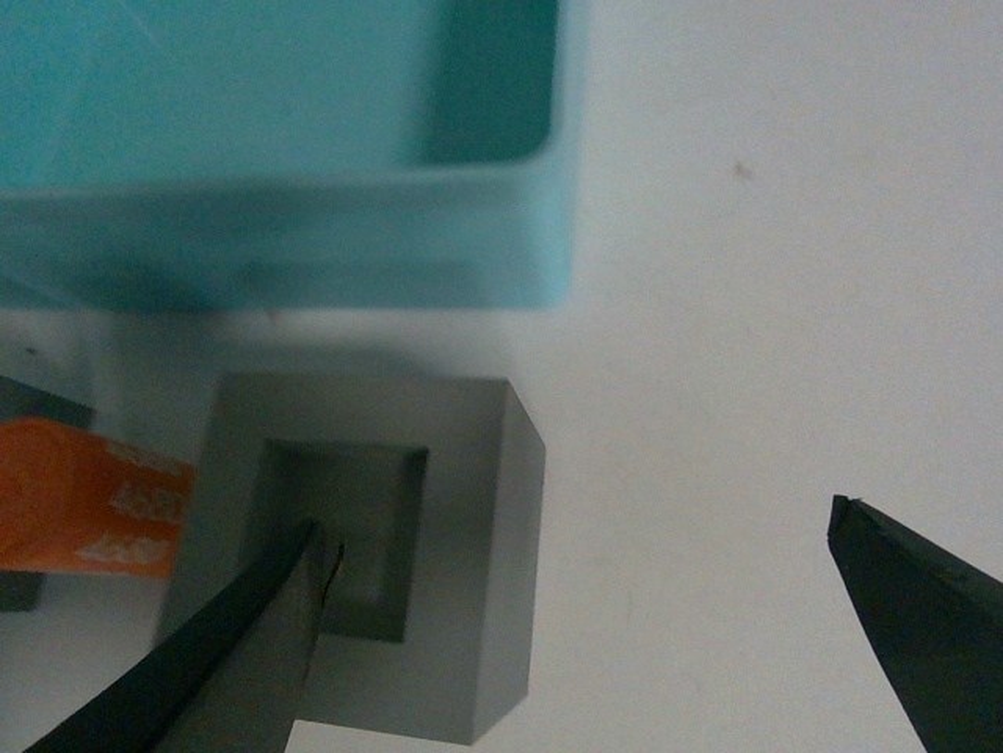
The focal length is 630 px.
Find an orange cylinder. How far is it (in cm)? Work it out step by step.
Pixel: (91, 502)
Edge pixels: (92, 572), (97, 437)
Size in pixels = sqrt((97 - 92)**2 + (572 - 437)**2) = 135 px
Physical size ~ 4.4 cm
Distance = focal length * physical size / size in pixels = 630 * 4.4 / 135 = 20.5 cm
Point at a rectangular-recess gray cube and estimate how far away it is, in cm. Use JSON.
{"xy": [419, 471], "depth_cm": 18.1}
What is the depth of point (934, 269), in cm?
24.3
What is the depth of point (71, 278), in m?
0.263
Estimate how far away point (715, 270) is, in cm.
26.0
